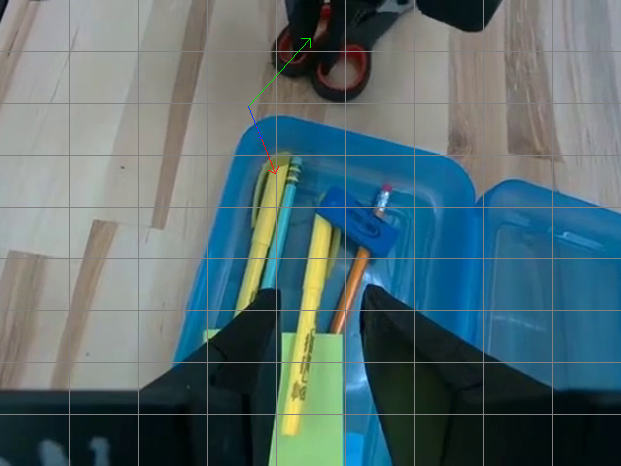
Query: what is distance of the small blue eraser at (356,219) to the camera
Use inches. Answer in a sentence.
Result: In camera coordinates, the small blue eraser at (356,219) has a depth of 10.0 inches.
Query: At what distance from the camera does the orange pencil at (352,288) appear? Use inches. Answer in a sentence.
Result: The distance from the camera to the orange pencil at (352,288) comes out to 10.0 inches.
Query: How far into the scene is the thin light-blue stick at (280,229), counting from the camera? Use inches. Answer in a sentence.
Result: The distance from the camera to the thin light-blue stick at (280,229) is 10.1 inches.
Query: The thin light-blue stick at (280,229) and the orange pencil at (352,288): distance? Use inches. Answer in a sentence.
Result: A straight line from the thin light-blue stick at (280,229) to the orange pencil at (352,288) would be 2.2 inches long.
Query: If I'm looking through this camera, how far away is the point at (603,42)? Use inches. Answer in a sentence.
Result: Along the camera's viewing axis, the point at (603,42) is 13.7 inches out.
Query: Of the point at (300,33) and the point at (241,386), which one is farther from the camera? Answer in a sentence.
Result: Comparing the point at (300,33) and the point at (241,386), the more distant object is the point at (300,33).
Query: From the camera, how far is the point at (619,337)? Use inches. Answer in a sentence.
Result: The scene depth at the point at (619,337) is 10.9 inches.
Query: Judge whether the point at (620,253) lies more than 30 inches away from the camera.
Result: no
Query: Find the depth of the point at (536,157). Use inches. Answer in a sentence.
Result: The estimated depth of the point at (536,157) from the camera is 12.1 inches.
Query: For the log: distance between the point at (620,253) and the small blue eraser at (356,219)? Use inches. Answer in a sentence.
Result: distance from the point at (620,253) to the small blue eraser at (356,219) is roughly 7.1 inches
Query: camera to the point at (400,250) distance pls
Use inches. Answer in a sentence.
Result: Looking through the camera, the point at (400,250) is about 10.6 inches away.
